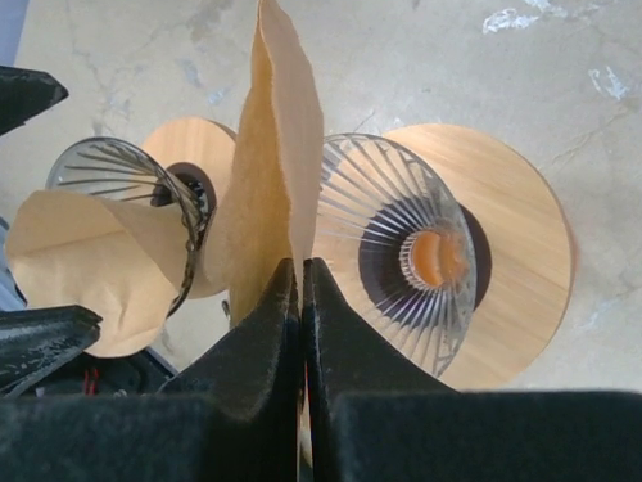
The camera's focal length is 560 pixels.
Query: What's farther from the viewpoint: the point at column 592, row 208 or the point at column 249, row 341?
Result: point at column 592, row 208
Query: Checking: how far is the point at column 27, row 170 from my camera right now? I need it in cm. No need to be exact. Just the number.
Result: 64
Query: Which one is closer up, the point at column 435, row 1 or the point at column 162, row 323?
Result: point at column 162, row 323
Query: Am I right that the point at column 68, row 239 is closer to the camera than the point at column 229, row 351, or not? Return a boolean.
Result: false
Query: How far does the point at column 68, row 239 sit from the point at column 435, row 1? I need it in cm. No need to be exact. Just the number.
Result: 28
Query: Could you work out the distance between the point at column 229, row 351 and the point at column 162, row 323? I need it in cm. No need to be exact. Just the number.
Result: 20
